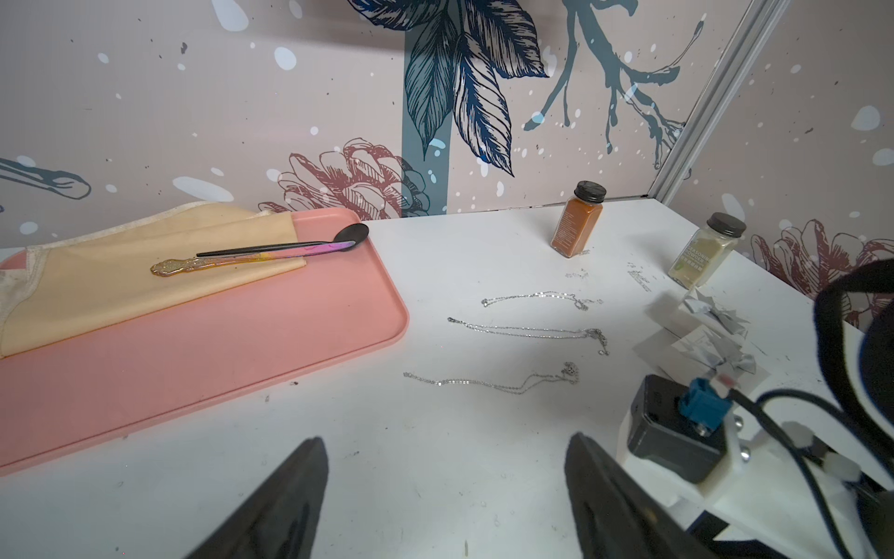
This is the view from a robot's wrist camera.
- the beige cloth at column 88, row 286 L/R of the fingertips: left
- distance from camera to the beige cloth: 0.324 meters
